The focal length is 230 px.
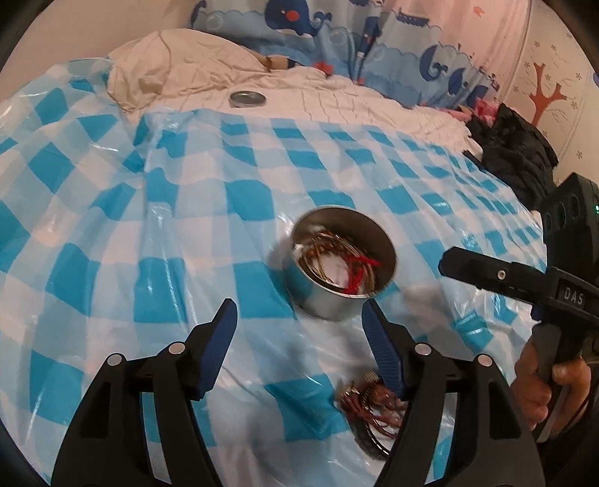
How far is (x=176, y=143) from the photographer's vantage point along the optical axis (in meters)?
0.272

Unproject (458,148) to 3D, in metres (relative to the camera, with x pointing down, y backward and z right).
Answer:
(-0.380, -0.696, 0.640)

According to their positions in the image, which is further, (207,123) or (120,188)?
(207,123)

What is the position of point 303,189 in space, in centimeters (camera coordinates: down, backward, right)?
(-7.2, -30.0, 0.8)

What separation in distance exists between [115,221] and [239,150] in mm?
210

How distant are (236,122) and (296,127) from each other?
131 millimetres

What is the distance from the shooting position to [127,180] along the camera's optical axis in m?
0.232

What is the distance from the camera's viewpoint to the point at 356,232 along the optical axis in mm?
236

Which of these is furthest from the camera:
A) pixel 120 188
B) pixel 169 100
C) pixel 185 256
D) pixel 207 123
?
pixel 169 100

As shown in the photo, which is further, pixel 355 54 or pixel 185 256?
pixel 355 54

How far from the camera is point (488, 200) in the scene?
0.445m

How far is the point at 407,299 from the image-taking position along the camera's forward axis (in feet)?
0.703

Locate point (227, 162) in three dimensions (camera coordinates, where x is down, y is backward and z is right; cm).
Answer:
(-10.4, -27.1, -8.9)

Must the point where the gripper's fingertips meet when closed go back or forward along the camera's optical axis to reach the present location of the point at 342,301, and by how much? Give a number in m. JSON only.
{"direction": "forward", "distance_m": 0.042}

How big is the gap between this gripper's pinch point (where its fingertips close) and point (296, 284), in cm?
6.0

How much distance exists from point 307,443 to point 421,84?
122.8 cm

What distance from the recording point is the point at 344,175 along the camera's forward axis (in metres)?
0.348

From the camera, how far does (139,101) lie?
0.421 metres

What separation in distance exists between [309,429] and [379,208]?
0.272 metres

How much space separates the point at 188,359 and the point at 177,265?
4.98 inches

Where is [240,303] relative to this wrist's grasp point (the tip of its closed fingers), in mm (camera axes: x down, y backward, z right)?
(13, -50, -46)

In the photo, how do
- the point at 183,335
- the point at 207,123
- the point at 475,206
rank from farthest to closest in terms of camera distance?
the point at 475,206, the point at 207,123, the point at 183,335

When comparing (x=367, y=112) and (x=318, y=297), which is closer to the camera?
(x=318, y=297)

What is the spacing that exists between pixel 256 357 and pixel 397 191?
310 mm

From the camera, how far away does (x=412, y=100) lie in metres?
0.812

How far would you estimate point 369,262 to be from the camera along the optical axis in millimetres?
219

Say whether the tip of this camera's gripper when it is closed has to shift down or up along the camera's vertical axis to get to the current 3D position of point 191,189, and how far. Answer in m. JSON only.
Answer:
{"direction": "up", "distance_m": 0.097}
